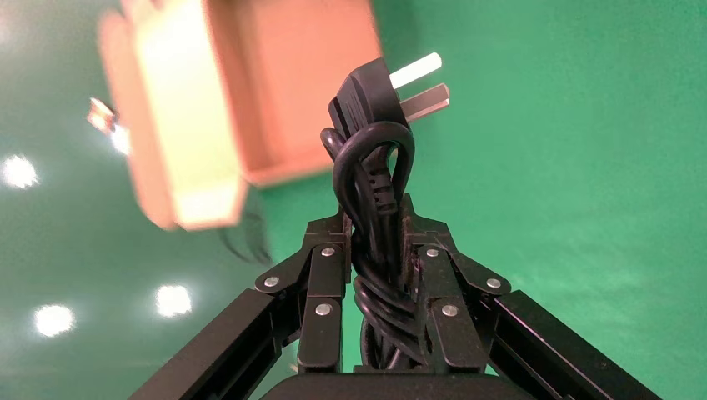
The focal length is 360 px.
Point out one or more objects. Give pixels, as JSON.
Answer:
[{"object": "power cord", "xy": [375, 159]}]

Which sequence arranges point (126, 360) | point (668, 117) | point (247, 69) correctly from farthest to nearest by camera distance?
point (126, 360) > point (247, 69) > point (668, 117)

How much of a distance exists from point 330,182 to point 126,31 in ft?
1.142

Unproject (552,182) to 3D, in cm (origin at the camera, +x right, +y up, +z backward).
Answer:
(20.7, 2.3, -37.8)

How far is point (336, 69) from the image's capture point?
42.1 cm

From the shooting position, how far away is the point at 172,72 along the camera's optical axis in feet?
1.519

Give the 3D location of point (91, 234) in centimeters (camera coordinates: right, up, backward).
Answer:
(-41.4, -4.8, -56.5)

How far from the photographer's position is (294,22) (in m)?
0.425

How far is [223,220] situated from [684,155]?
0.511 m

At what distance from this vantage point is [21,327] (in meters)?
0.640

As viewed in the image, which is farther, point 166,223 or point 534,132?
point 166,223

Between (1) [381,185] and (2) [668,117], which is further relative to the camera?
(2) [668,117]

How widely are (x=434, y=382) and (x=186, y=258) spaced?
1.725ft

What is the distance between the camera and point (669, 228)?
0.354 metres

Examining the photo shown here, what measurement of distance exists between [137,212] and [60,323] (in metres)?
0.272

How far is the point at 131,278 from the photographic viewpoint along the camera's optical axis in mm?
559

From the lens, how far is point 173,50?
45.3 centimetres

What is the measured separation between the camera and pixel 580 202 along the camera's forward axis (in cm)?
37.3
